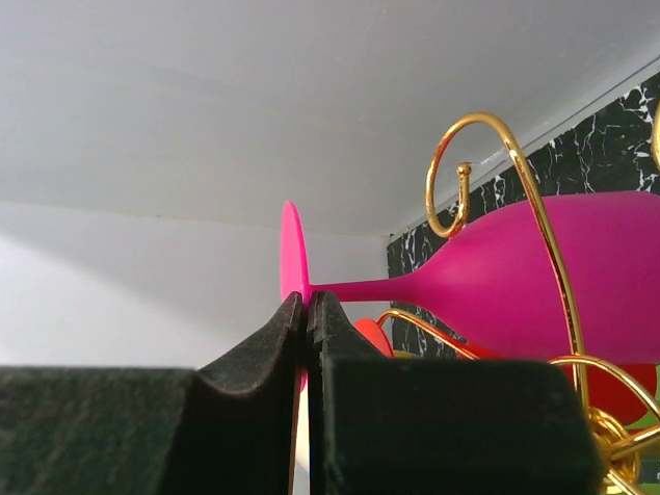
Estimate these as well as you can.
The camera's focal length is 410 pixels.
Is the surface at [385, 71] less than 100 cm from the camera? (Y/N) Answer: Y
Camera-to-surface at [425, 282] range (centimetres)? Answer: about 17.1 cm
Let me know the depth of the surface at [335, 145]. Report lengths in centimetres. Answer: about 62.6 cm
